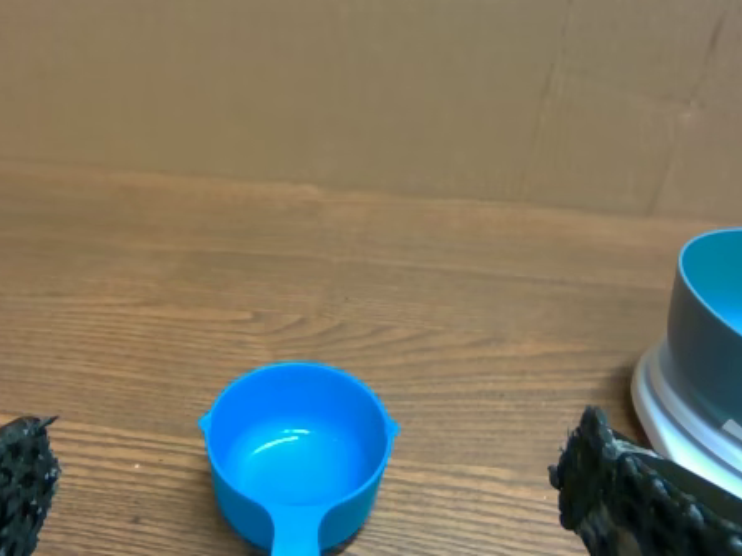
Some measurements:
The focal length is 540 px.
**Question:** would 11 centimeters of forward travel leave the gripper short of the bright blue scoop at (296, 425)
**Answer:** Yes.

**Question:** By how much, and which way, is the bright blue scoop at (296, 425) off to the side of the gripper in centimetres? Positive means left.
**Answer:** 1.2

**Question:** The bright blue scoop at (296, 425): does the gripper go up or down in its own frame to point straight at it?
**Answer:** down

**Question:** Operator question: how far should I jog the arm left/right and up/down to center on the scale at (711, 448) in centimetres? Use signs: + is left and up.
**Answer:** (-20.0, -13.6)

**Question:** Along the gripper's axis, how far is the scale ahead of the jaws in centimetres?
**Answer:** 13.2

